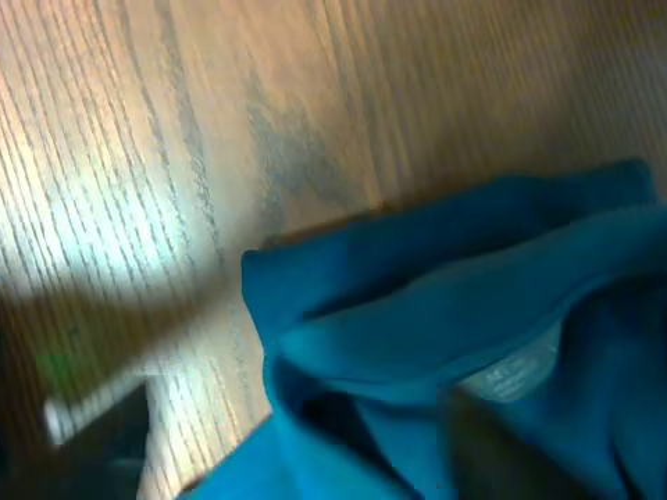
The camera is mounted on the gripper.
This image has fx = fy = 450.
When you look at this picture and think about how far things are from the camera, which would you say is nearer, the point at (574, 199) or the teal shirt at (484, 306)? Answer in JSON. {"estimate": "teal shirt at (484, 306)"}
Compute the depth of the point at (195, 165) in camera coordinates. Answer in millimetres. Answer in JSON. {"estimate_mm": 210}
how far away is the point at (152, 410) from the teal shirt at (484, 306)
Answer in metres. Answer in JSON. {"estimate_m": 0.156}
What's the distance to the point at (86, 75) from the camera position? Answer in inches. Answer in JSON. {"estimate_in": 8.1}
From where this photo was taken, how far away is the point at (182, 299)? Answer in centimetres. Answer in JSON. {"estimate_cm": 20.9}
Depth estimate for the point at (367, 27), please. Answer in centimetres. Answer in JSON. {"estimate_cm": 21.8}
